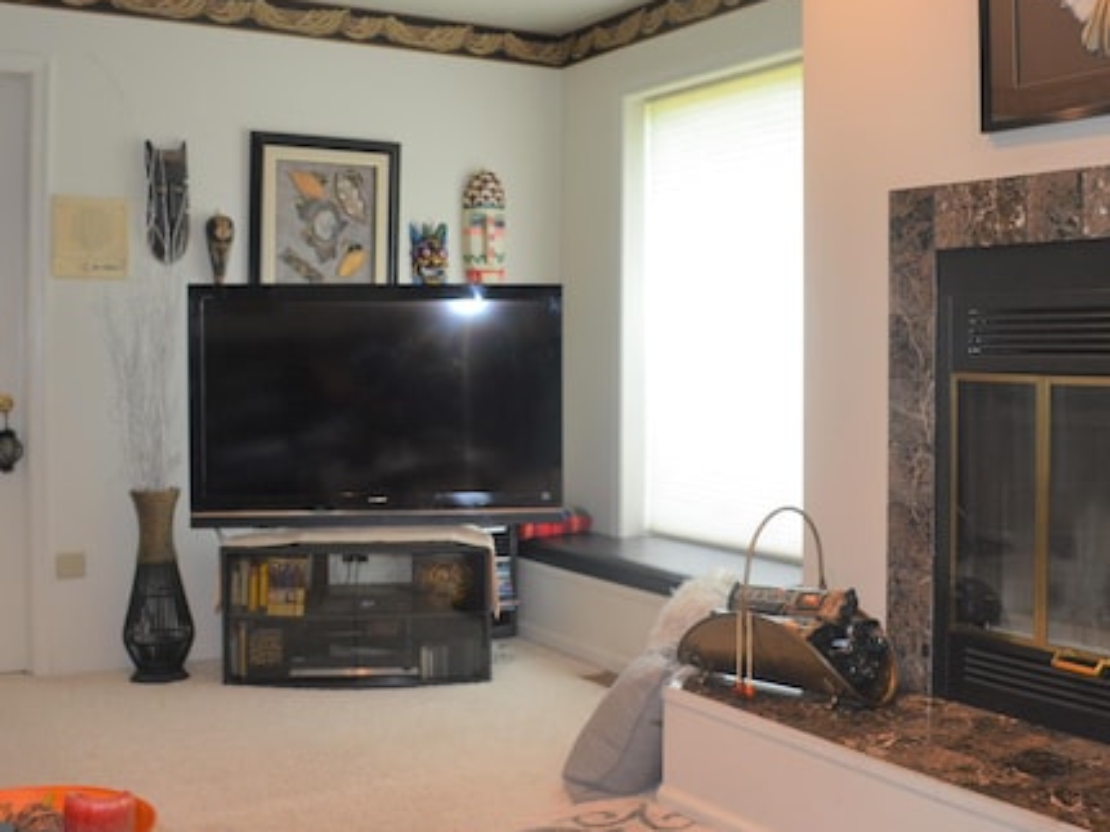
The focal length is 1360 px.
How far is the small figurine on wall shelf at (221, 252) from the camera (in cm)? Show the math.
Edge pixels: (219, 212), (219, 284)
Actual span ≈ 25.9 cm
Span in the image = 284 − 212 = 72 px
Distance from the camera = focal length × actual span / span in the image = 1360 × 25.9 / 72 = 489.2 cm
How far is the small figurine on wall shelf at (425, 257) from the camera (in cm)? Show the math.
Edge pixels: (428, 222), (427, 284)
Actual span ≈ 24.4 cm
Span in the image = √((428 − 427)² + (284 − 222)²) = 62 px
Distance from the camera = focal length × actual span / span in the image = 1360 × 24.4 / 62 = 535.2 cm
